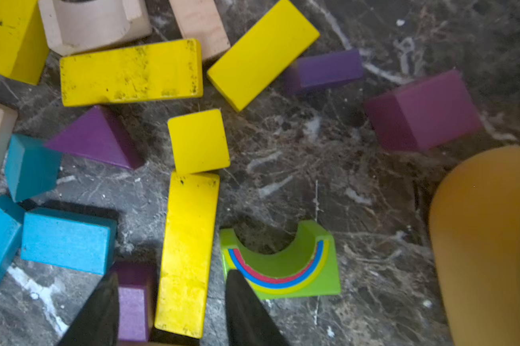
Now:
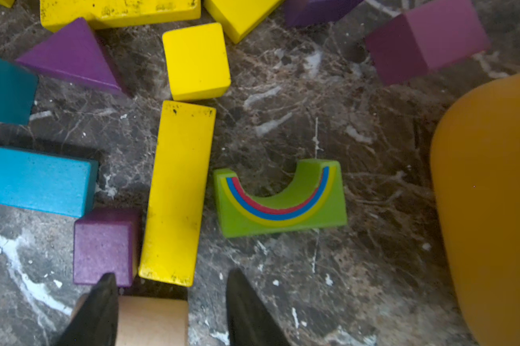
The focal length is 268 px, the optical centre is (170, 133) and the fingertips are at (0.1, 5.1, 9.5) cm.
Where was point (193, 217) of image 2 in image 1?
[201, 277]
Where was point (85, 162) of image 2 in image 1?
[105, 226]
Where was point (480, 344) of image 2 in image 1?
out of view
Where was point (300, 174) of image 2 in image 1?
[299, 238]
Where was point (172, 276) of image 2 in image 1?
[184, 328]
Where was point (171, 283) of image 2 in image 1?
[183, 334]
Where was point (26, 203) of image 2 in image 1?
[57, 261]
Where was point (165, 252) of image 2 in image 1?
[177, 307]
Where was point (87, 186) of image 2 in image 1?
[107, 247]
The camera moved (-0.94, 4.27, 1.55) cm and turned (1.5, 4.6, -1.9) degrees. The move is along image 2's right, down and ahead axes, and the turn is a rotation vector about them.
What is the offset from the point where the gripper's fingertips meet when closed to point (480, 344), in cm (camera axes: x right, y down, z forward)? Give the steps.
Match in image 1: out of view, so can't triangulate
Depth ≈ 13.5 cm
Right of the camera ≈ 15.7 cm
Down from the camera ≈ 10.0 cm
From the fingertips = (right, down, depth) - fingertips = (15.7, 10.0, 13.5) - (0.1, 5.1, 9.5) = (15.6, 4.9, 4.0) cm
Would closing now pinch that exact spot? no
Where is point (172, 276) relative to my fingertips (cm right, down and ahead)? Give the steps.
Match in image 1: (184, 328)
Lens distortion: small, but non-square pixels can throw off triangulation
Depth ≈ 14.2 cm
Right of the camera ≈ 0.1 cm
Down from the camera ≈ 7.1 cm
From the fingertips = (right, down, depth) - fingertips = (0.1, 7.1, 14.2) - (0.1, 5.1, 9.5) = (0.0, 2.0, 4.7) cm
Would closing now pinch that exact spot? no
